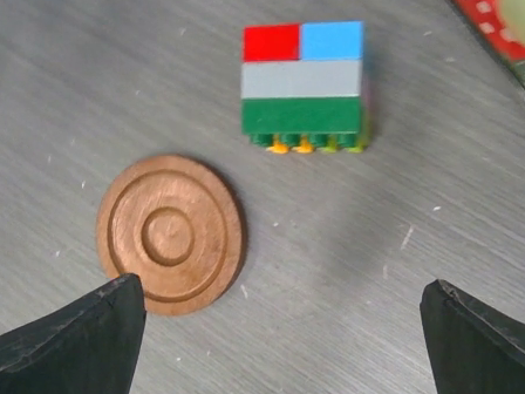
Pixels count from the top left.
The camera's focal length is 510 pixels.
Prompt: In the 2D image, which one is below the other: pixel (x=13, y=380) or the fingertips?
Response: Pixel (x=13, y=380) appears below the fingertips in the 2D image.

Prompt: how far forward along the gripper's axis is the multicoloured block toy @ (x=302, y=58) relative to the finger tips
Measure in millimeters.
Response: 157 millimeters from the fingertips.

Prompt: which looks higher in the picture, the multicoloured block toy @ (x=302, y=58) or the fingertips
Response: In the picture, the multicoloured block toy @ (x=302, y=58) appears higher than the fingertips.

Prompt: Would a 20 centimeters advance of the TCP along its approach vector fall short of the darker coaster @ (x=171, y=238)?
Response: no

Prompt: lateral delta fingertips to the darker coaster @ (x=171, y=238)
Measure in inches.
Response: That's 3.1 inches to the left.

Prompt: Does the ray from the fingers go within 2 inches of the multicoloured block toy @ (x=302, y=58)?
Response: yes

